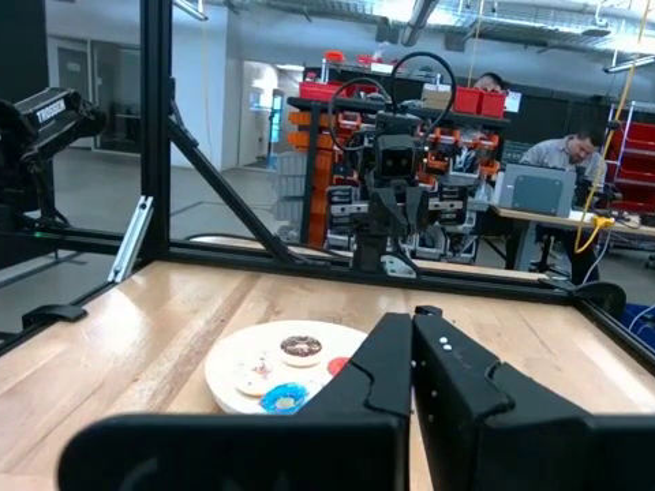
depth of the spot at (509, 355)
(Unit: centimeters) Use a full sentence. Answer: Measured from the camera, the spot at (509, 355) is 53.1 cm away.
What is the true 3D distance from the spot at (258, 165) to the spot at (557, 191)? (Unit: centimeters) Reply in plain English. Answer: Straight-line distance, the spot at (258, 165) to the spot at (557, 191): 354.6 cm.
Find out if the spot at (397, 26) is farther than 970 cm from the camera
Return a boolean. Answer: false
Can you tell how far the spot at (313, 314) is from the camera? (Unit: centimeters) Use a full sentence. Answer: The distance from the camera to the spot at (313, 314) is 59.9 cm.
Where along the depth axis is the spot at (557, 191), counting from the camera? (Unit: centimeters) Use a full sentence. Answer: The spot at (557, 191) is at a depth of 205.6 cm.
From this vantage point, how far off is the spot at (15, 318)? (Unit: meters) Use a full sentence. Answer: In camera coordinates, the spot at (15, 318) has a depth of 2.102 m.
